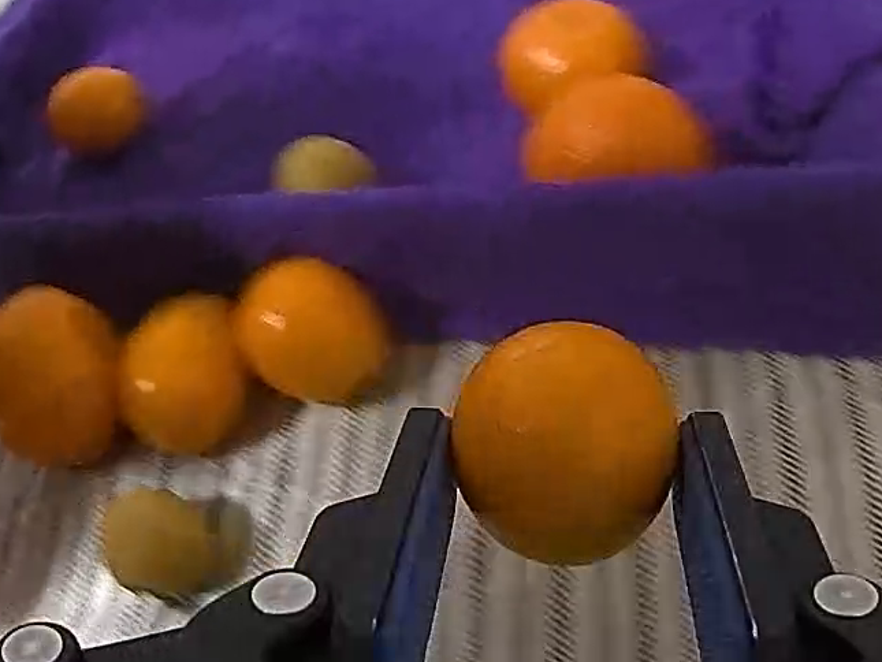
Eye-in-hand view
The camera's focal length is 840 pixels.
**Question:** Keeping the little yellow fruit at column 167, row 539 where it is, which way must the big orange at column 564, row 443 be moved to reach it, right or left?
**Answer:** left

**Question:** Quick one: is the big orange at column 564, row 443 farther from the lens than the little yellow fruit at column 167, row 539, or closer?
**Answer:** closer

**Question:** Quick check: is the big orange at column 564, row 443 more than 4 centimetres wide? Yes or no?
**Answer:** No

